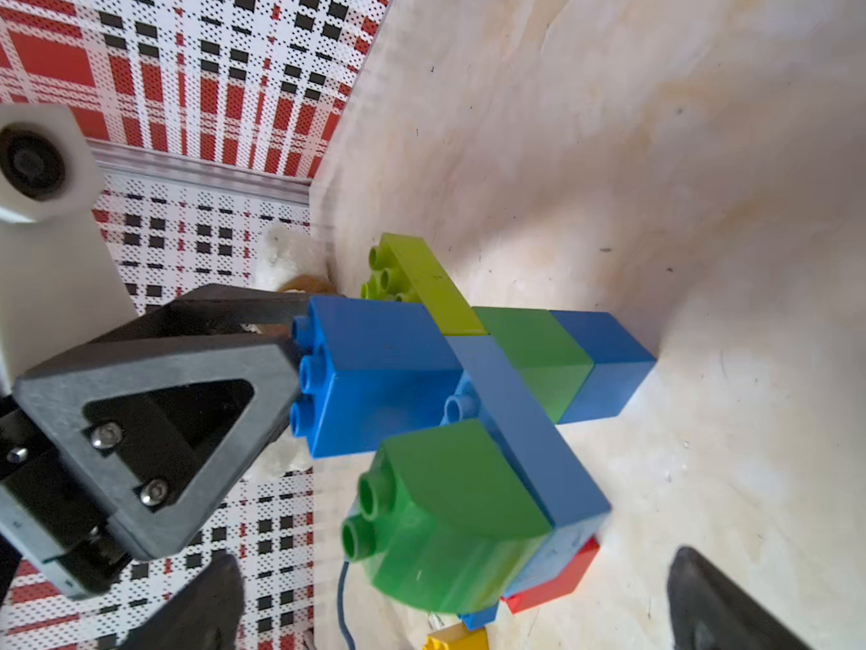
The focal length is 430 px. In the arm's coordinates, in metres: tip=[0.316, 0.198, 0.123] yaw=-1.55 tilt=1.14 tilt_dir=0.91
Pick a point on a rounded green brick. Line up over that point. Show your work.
Rounded green brick: pixel (445, 513)
Spot straight below the gripper: (448, 583)
Error right in the picture ≈ 0.009 m
Error up in the picture ≈ 0.016 m
Picture right, in the arm's axes = (cos(yaw), sin(yaw)) = (cos(-1.55), sin(-1.55)) = (0.021, -1.000)
Picture up, in the arm's axes = (-sin(yaw), cos(yaw)) = (1.000, 0.021)
Move = error right × picture right + error up × picture up = 0.009 × (0.021, -1.000) + 0.016 × (1.000, 0.021) = (0.016, -0.009) m
Goal = tip + move = (0.316, 0.198) + (0.016, -0.009) = (0.332, 0.189) m
Length of the move = √(0.016² + (-0.009)²) = 0.018 m
Lined up to begin with (within 0.02 m)? 0.018 < 0.02, so yes
